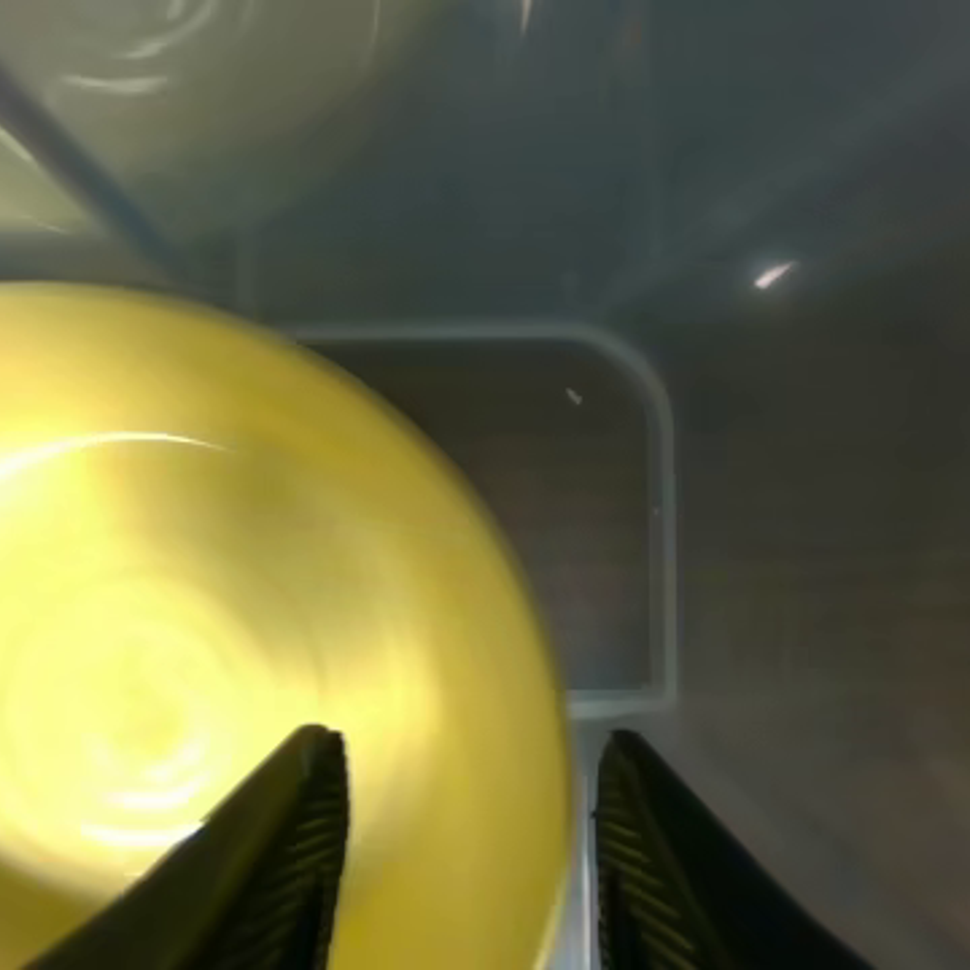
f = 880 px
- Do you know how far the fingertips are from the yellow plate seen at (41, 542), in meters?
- 0.080 m, roughly.
